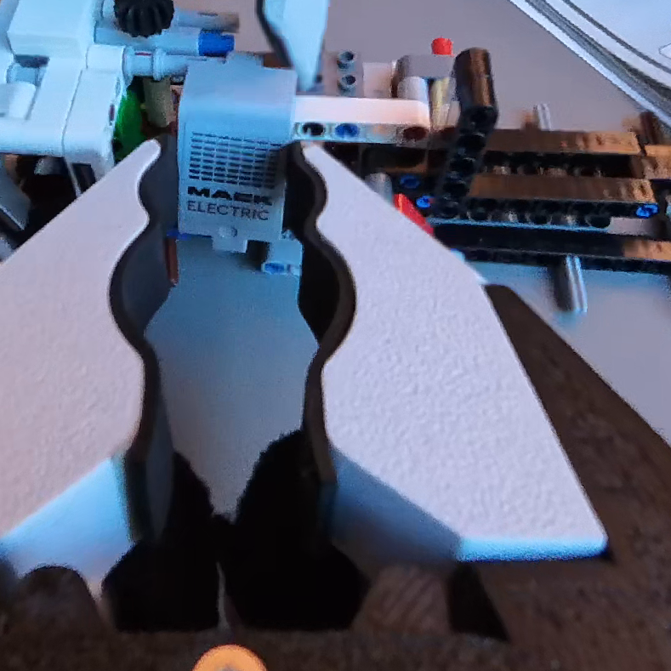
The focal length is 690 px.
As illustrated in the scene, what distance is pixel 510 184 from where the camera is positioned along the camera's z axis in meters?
0.179

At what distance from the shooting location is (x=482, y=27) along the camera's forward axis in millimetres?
238

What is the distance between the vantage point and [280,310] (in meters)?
0.188

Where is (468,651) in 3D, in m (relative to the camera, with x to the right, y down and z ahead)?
(0.009, 0.023, 0.059)

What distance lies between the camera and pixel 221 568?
16.2 cm

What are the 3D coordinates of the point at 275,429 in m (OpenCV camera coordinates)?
(-0.016, 0.021, 0.175)

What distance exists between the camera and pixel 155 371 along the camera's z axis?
0.081m

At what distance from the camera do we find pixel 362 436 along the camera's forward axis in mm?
77

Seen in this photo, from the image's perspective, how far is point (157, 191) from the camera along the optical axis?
4.48 inches

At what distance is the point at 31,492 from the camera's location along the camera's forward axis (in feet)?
0.222

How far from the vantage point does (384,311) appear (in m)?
0.093
